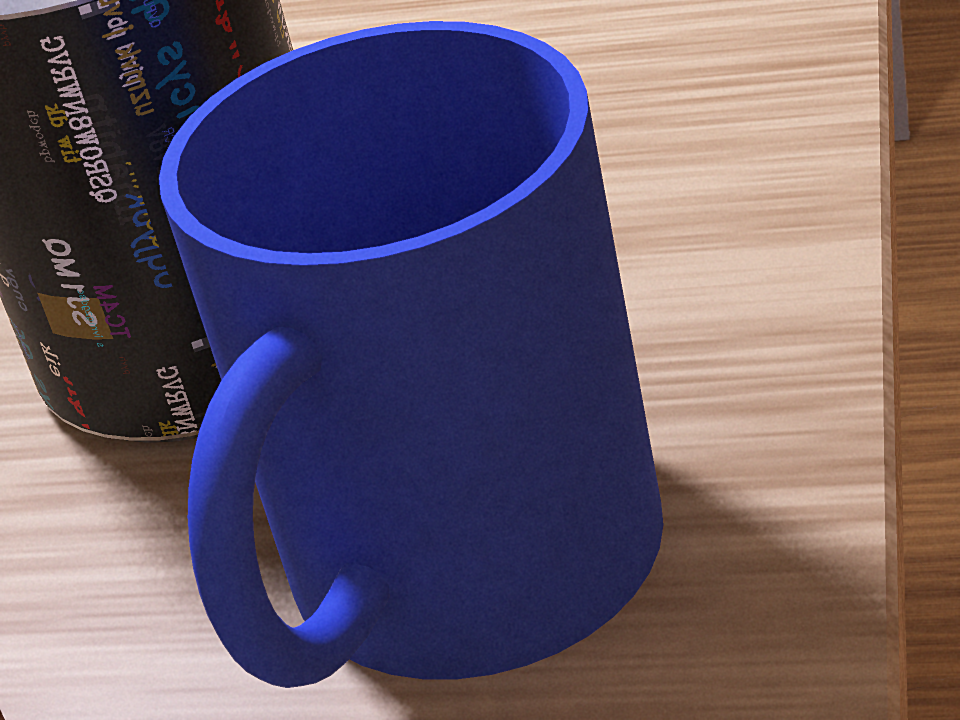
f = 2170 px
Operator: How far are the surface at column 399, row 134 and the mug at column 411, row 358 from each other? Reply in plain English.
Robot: They're about 70mm apart.
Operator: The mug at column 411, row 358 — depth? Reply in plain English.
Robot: The mug at column 411, row 358 sits about 345mm away.
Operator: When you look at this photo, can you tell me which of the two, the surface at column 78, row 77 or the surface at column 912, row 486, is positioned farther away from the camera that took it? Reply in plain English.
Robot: My answer is the surface at column 912, row 486.
